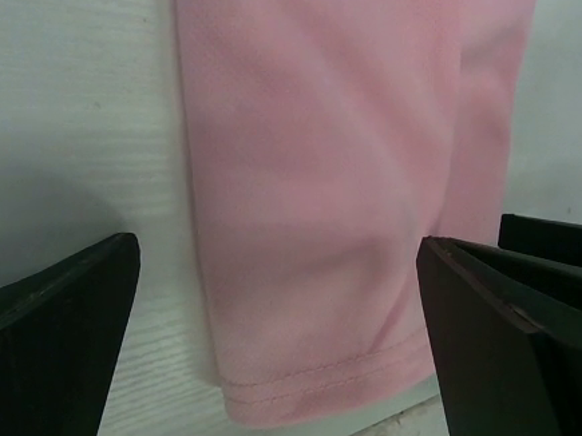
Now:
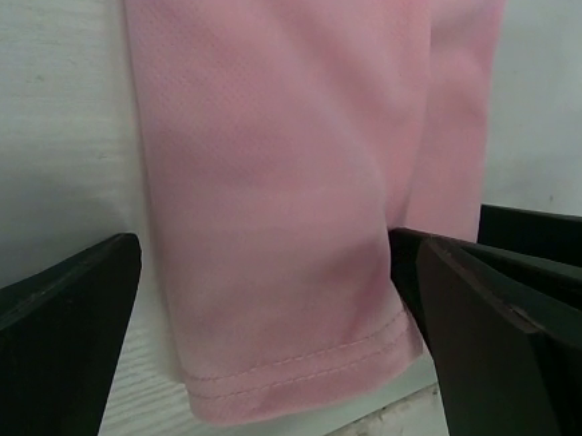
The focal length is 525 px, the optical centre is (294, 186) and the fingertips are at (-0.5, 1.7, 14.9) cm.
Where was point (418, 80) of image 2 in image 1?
[445, 102]
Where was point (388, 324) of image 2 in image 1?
[412, 335]
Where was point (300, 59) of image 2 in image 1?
[334, 84]
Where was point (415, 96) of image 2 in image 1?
[443, 117]
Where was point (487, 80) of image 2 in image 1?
[512, 98]
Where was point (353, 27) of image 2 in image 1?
[385, 53]
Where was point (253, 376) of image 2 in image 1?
[287, 383]
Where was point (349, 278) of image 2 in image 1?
[375, 291]
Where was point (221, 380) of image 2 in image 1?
[257, 386]
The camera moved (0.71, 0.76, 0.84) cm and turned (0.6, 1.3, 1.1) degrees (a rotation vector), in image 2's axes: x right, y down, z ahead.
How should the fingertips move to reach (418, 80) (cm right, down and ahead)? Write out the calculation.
In image 1: (445, 102)
Lens distortion: small
With the camera's turn undone = (445, 102) rotated by (-0.6, -1.3, -1.1) degrees = (430, 105)
Parallax in y = 105 − 80 = 25 px
Pixels from centre = 105 − 186 = -81 px
Depth = (focal length × move down − pixels from centre × move ahead) / parallax = (525 × 0.76 − (-81) × 0.84) / 25 = (399 − (-68.04)) / 25 = 467.04 / 25 = 18.7 cm
Right of the camera = (x − centre x) × depth / focal length = (418 − 294) × 18.7 / 525 = 4.4 cm
Down from the camera = (y − centre y) × depth / focal length = (80 − 186) × 18.7 / 525 = -3.8 cm
Offset = (right, down, depth) − fingertips = (4.4, -3.8, 18.7) − (-0.5, 1.7, 14.9) = (4.9, -5.5, 3.8) cm
Would closing now pinch that exact spot? no
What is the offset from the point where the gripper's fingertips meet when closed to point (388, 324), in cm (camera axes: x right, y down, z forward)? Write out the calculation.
In image 1: (412, 335)
Lens distortion: small
With the camera's turn undone = (412, 335) rotated by (-0.6, -1.3, -1.1) degrees = (403, 338)
Parallax in x = 403 − 388 = 15 px
Pixels from centre = 403 − 294 = 109 px
Depth = (focal length × move right − pixels from centre × move ahead) / parallax = (525 × 0.71 − 109 × 0.84) / 15 = (372.75 − 91.56) / 15 = 281.19 / 15 = 18.7 cm
Right of the camera = (x − centre x) × depth / focal length = (388 − 294) × 18.7 / 525 = 3.3 cm
Down from the camera = (y − centre y) × depth / focal length = (324 − 186) × 18.7 / 525 = 4.9 cm
Offset = (right, down, depth) − fingertips = (3.3, 4.9, 18.7) − (-0.5, 1.7, 14.9) = (3.8, 3.2, 3.8) cm
Would closing now pinch that exact spot? no
